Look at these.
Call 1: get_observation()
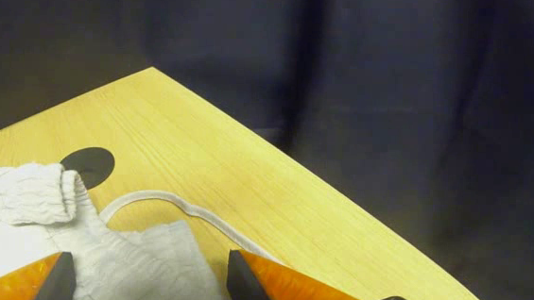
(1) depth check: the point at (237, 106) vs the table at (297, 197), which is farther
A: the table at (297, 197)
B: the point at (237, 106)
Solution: B
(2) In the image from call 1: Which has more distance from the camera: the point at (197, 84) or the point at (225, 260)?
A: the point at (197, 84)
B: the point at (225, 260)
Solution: A
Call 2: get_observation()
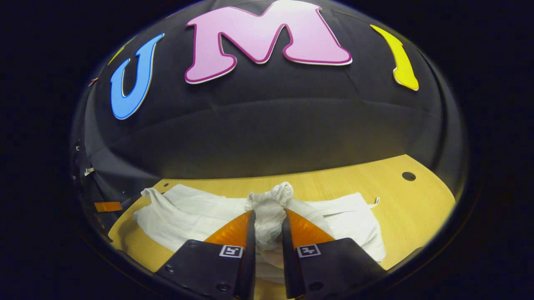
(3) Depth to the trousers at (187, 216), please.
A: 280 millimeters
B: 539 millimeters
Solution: A
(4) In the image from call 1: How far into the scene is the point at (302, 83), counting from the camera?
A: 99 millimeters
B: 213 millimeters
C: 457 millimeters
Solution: C
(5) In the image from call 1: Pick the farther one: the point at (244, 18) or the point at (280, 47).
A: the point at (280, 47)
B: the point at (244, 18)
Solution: A
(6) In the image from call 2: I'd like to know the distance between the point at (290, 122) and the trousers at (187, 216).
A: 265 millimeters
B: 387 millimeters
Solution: B
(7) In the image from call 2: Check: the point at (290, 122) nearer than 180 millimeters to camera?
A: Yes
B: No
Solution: B
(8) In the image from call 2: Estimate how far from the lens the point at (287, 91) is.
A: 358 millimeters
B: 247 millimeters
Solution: B
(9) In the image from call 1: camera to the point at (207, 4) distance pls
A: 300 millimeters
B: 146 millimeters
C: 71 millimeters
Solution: A
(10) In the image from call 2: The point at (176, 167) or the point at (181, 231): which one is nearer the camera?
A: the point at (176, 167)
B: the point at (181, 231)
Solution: B
